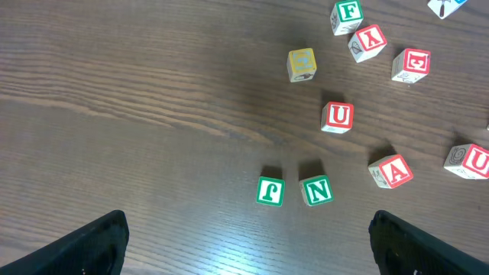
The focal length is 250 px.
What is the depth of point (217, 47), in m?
0.354
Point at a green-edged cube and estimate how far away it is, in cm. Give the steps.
Location: (270, 186)
Edge pixels: (257, 189), (283, 193)
Apparent size = √((283 - 257)² + (193 - 189)²) = 26 px
Actual size ≈ 3.1 cm
Distance from the camera = focal length · actual size / apparent size = 250 · 3.1 / 26 = 29.8 cm
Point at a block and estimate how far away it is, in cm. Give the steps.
Location: (347, 14)
Edge pixels: (330, 20), (362, 13)
Apparent size = √((362 - 330)² + (20 - 13)²) = 33 px
Actual size ≈ 4.0 cm
Distance from the camera = focal length · actual size / apparent size = 250 · 4.0 / 33 = 30.3 cm
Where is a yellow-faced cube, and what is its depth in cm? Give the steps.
Location: (301, 61)
Edge pixels: (299, 49), (304, 79)
Apparent size = √((304 - 299)² + (79 - 49)²) = 30 px
Actual size ≈ 3.8 cm
Distance from the camera = focal length · actual size / apparent size = 250 · 3.8 / 30 = 31.7 cm
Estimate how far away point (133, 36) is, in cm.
36.6
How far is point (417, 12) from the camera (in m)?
0.343
